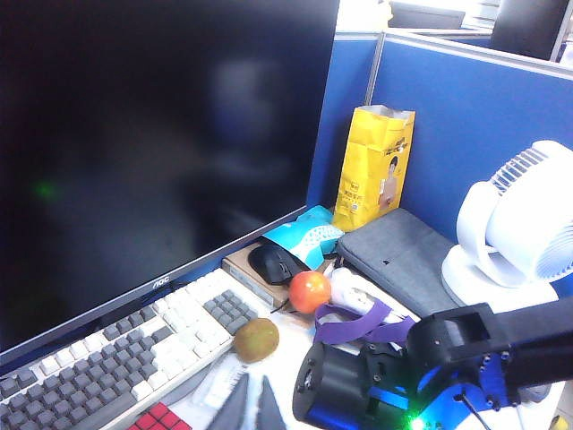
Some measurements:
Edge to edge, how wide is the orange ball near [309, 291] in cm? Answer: 7.3 centimetres
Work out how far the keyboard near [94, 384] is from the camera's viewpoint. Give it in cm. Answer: 53.0 centimetres
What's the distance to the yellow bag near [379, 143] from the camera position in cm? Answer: 84.0 centimetres
